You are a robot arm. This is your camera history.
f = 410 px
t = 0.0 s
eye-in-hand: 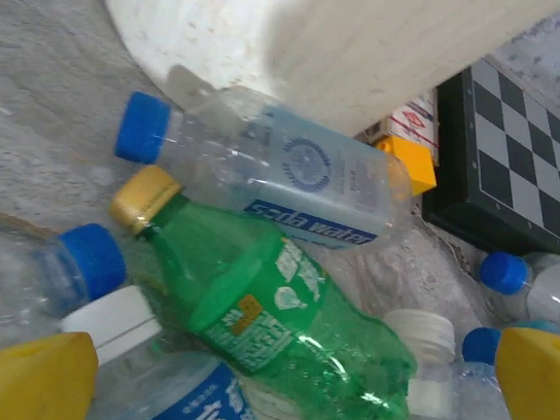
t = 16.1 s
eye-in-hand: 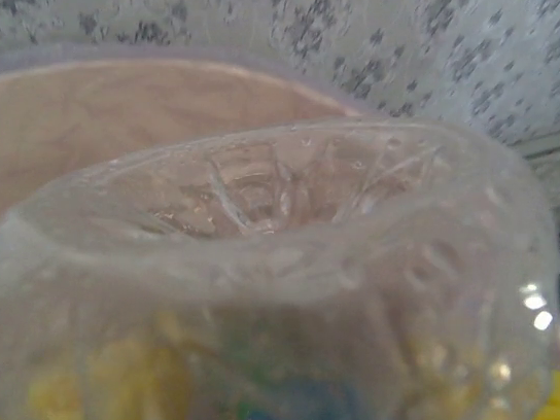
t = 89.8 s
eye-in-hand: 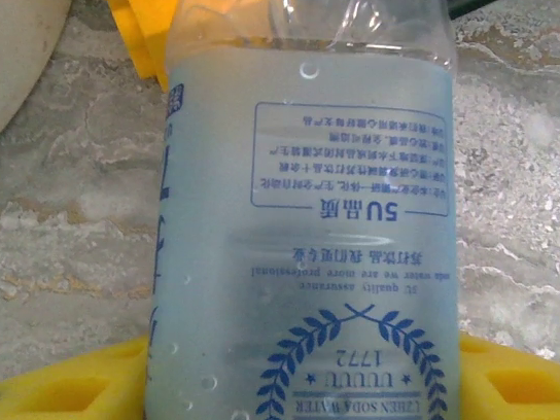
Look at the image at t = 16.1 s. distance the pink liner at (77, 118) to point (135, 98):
26mm
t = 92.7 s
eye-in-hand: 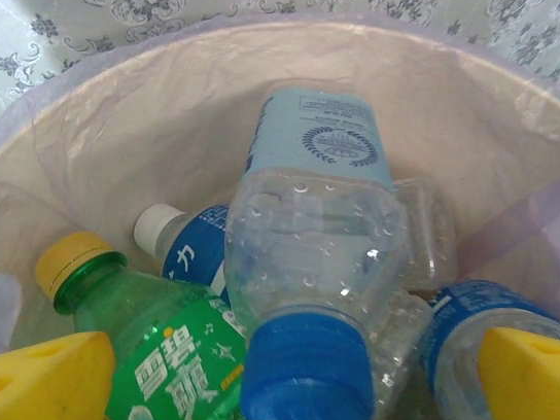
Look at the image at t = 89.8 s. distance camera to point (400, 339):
62mm
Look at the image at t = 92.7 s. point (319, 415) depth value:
87mm
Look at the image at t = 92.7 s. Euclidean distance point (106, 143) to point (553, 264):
203mm
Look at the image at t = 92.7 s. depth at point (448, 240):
231mm
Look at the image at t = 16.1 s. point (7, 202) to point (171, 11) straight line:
142mm
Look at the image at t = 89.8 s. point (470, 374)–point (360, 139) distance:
44mm
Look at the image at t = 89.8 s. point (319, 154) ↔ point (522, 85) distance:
115mm
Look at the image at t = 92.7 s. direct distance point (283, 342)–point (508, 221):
154mm
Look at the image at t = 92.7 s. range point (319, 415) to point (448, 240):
171mm
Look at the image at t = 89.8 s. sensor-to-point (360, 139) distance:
64mm
